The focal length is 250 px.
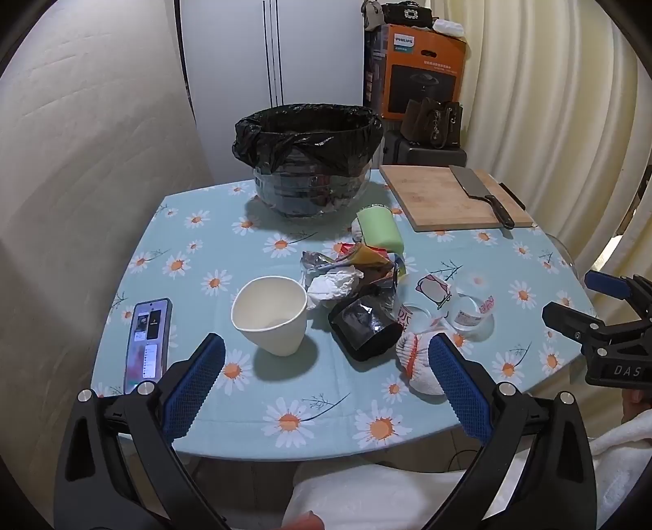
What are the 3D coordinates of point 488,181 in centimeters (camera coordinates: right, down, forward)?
(46.6, -23.9, 58.5)

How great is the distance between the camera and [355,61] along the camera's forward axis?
3.446ft

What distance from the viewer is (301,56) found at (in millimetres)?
997

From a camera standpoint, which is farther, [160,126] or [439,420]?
[160,126]

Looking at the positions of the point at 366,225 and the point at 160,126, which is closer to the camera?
the point at 366,225

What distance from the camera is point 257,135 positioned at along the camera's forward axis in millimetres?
340

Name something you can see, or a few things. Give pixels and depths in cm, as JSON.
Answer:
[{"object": "white paper cup", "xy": [271, 316], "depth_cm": 29.0}, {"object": "black pouch", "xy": [364, 323], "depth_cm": 27.6}, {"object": "phone", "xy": [148, 345], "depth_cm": 28.9}, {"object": "green sponge", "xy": [379, 228], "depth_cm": 38.5}, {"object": "black-lined bin", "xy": [309, 158], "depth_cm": 34.5}]

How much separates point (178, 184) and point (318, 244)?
0.626m

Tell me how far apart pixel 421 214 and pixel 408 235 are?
6.1 centimetres

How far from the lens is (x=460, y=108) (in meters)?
0.911

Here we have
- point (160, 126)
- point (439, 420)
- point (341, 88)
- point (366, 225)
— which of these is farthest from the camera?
point (341, 88)

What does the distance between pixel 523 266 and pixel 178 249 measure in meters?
0.691

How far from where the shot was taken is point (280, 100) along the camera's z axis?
3.858ft

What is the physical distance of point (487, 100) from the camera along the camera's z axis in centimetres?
80.0

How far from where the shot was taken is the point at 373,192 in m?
0.548

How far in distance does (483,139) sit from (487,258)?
2.981 feet

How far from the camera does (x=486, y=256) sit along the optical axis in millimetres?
413

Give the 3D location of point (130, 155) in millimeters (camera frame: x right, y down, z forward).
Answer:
(-489, -275, 441)
